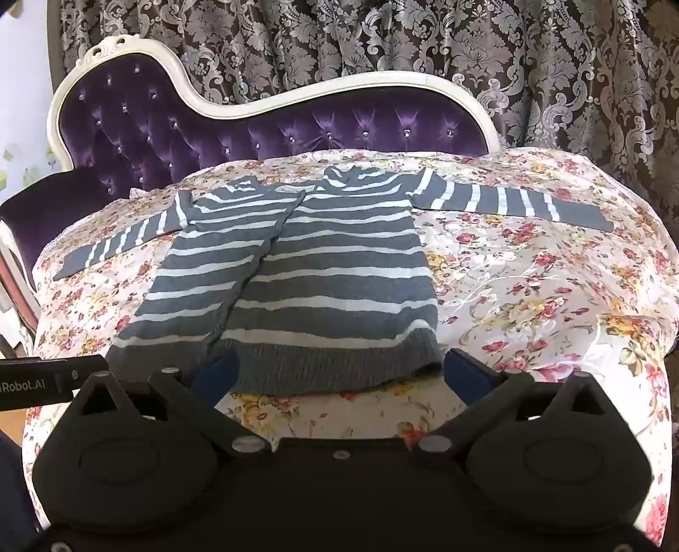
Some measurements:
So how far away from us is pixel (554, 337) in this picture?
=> Roughly 153 millimetres from the viewpoint.
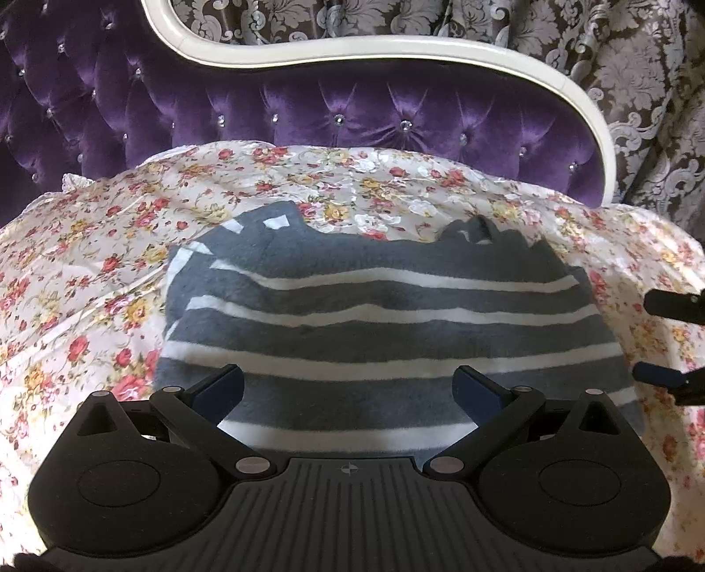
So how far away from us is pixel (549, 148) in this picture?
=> Roughly 392 millimetres from the viewpoint.
